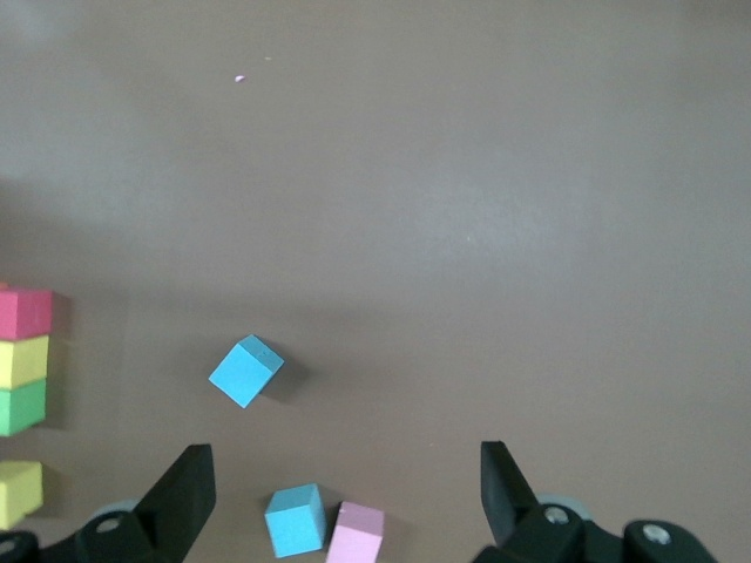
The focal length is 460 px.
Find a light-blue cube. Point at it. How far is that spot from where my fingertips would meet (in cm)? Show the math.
Where the fingertips would meet: at (348, 448), depth ≈ 16.4 cm
Light-blue cube: at (251, 363), depth ≈ 56.1 cm
Forward = object depth − fingertip depth = 56.1 − 16.4 = 39.7 cm
Right of the fingertips ≈ -14.6 cm
Down from the fingertips ≈ 3.9 cm
Total distance = √(forward² + right² + down²) = √(39.7² + (-14.6)² + 3.9²) = 42.5 cm
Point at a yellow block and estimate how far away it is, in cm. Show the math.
Location: (25, 357)
Edges: (24, 340), (24, 384)
Apparent size = 384 − 340 = 44 px
Actual size ≈ 5.8 cm
Distance from the camera = focal length × actual size ÷ apparent size = 460 × 5.8 ÷ 44 = 60.6 cm
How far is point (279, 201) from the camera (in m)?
0.605
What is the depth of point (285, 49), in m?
0.591
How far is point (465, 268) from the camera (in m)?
0.599
